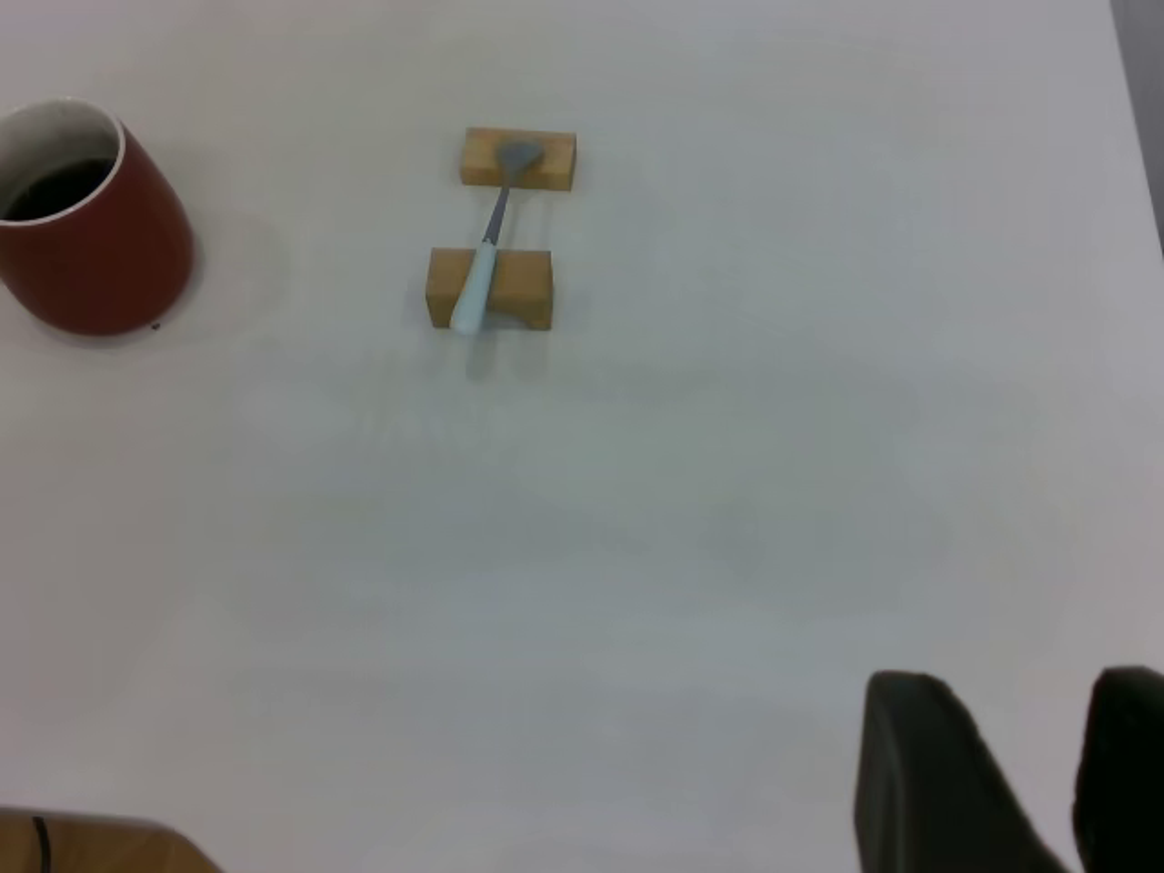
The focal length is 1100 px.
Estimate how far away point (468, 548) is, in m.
0.505
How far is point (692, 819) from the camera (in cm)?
44.6
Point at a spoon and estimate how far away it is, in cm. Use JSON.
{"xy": [519, 153], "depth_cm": 60.6}
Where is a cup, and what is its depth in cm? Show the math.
Pixel: (95, 228)
Opposite edges: (97, 106), (97, 335)
Size in the image = 335 - 106 = 229 px
Actual size ~ 11.0 cm
Distance from the camera = focal length * actual size / size in the image = 1100 * 11.0 / 229 = 52.8 cm
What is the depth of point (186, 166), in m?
0.619
